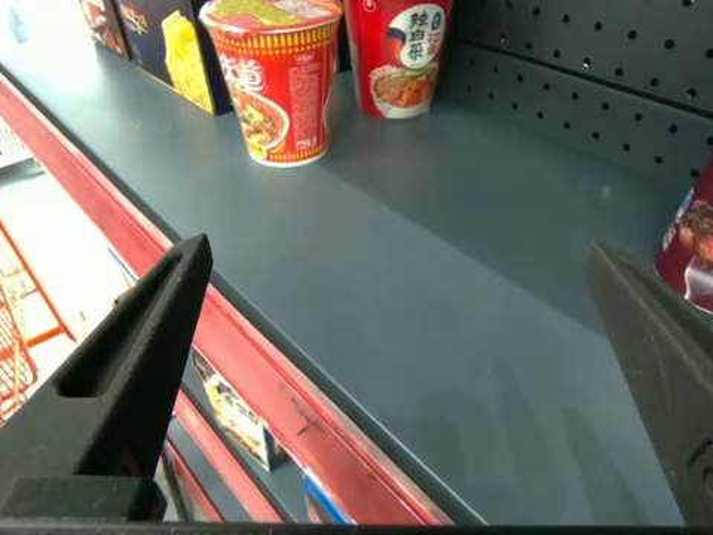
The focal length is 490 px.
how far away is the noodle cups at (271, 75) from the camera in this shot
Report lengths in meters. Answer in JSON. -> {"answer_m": 0.347}
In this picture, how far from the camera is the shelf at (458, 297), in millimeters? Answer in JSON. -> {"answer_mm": 297}
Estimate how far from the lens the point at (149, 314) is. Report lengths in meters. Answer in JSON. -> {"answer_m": 0.096}
